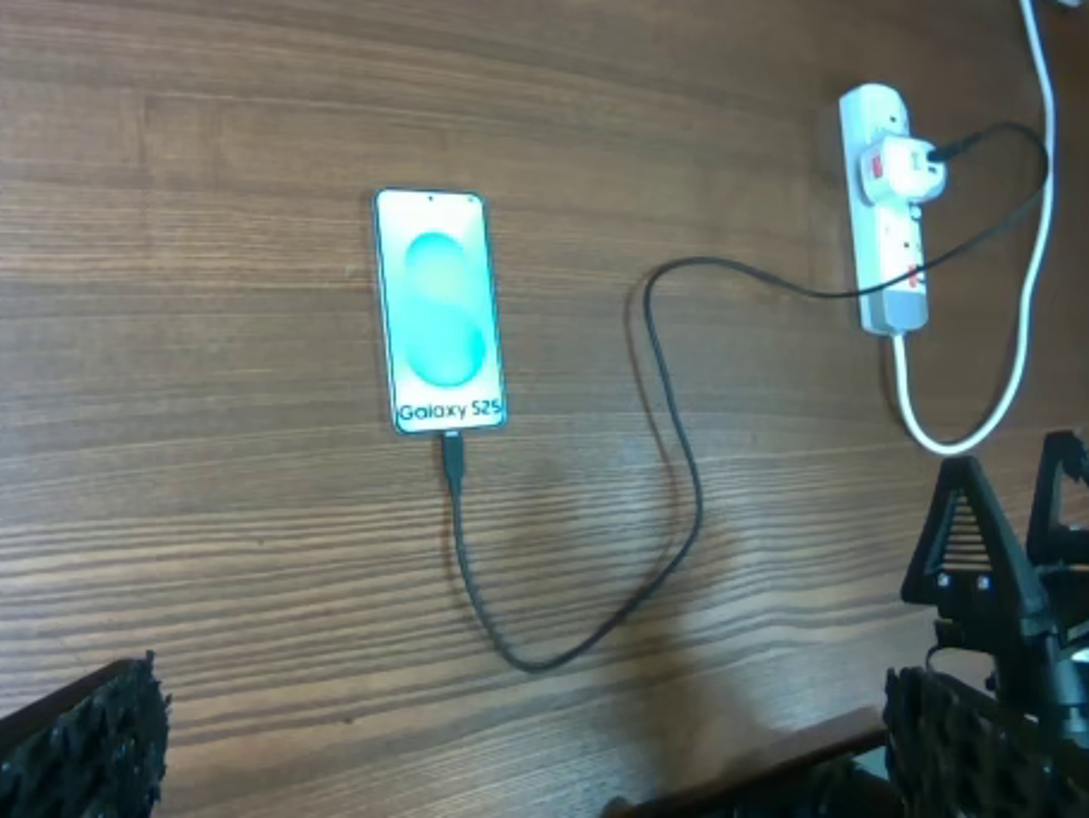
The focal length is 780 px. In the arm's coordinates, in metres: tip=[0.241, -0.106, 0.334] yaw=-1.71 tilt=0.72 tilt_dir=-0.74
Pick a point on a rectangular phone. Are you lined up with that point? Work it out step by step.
Rectangular phone: pixel (430, 224)
Where the gripper would land if lowered straight down: (241, 565)
Gap right in the picture ≈ 0.095 m
Gap up in the picture ≈ 0.202 m
Picture right, in the arm's axes = (cos(yaw), sin(yaw)) = (cos(-1.71), sin(-1.71)) = (-0.139, -0.990)
Picture up, in the arm's axes = (-sin(yaw), cos(yaw)) = (0.990, -0.139)
Move = gap right × picture right + gap up × picture up = 0.095 × (-0.139, -0.990) + 0.202 × (0.990, -0.139) = (0.187, -0.122) m
Goal = tip + move = (0.241, -0.106) + (0.187, -0.122) = (0.428, -0.228) m
Length of the move = √(0.187² + (-0.122)²) = 0.223 m
Lined up (within 0.02 m)? 0.223 ≥ 0.02, so no
